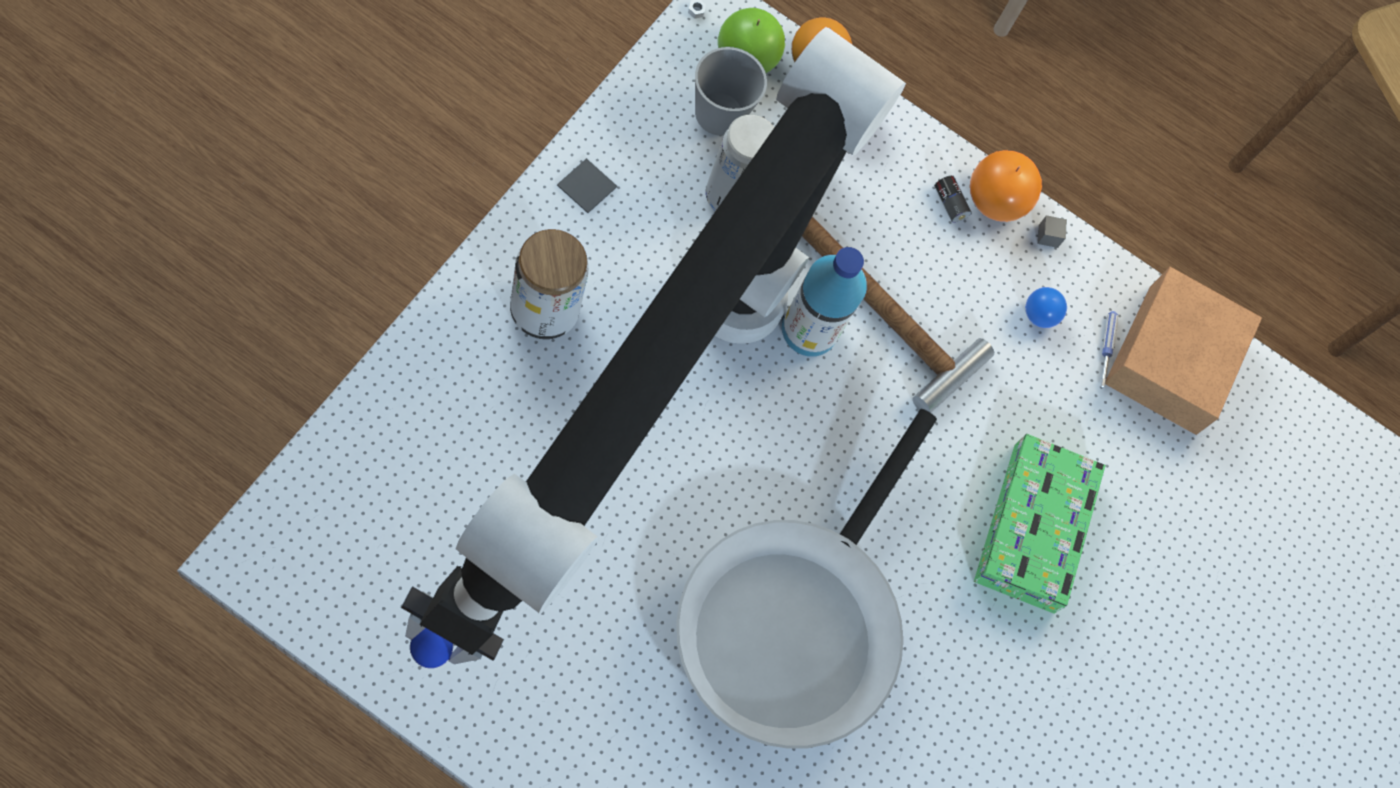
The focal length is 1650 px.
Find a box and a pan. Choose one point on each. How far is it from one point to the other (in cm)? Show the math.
Box: at (1183, 351), depth ≈ 188.2 cm
Pan: at (796, 623), depth ≈ 175.5 cm
Difference in the image plane ≈ 53.5 cm
Depth difference = 188.2 - 175.5 = 12.7 cm
Straight-line distance = sqrt(difference in the image plane^2 + depth difference^2) = sqrt(53.5^2 + 12.7^2) = 55.0 cm
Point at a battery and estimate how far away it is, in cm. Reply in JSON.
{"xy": [952, 198], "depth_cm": 194.3}
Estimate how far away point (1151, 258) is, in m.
2.920
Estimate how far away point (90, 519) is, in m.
2.469
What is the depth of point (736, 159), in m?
1.794
